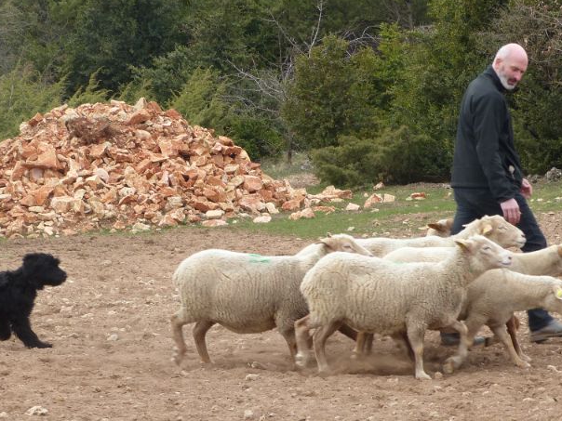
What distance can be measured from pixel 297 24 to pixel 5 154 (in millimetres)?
31851

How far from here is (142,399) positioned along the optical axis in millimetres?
16487

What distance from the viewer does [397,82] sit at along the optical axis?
59381 mm

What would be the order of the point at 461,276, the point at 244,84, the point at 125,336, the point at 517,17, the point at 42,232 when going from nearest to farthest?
the point at 461,276
the point at 125,336
the point at 42,232
the point at 517,17
the point at 244,84

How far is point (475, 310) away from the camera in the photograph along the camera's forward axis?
1817cm

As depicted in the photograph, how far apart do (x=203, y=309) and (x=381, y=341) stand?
2.51 meters

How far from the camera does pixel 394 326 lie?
17.7 metres

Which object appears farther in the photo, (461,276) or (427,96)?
(427,96)

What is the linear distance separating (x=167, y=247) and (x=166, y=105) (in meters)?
33.3

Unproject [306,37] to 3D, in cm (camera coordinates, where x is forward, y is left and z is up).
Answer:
(7391, -79, 537)

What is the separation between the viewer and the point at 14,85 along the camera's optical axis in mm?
61143

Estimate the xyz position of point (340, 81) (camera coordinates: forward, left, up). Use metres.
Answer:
(54.73, -1.36, 2.97)

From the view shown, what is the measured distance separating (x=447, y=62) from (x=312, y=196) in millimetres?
9587

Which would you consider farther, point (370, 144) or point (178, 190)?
point (370, 144)

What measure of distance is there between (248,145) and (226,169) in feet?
76.6

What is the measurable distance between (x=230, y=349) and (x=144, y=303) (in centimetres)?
431

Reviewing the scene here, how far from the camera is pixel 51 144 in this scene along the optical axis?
4293 cm

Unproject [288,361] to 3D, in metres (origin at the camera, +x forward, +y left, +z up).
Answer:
(19.38, -0.06, -1.23)

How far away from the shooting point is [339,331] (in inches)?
851

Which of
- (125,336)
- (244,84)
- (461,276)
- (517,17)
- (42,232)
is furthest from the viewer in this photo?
(244,84)

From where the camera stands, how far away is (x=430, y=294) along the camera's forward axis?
17.6 m

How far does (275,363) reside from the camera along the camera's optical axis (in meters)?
19.3
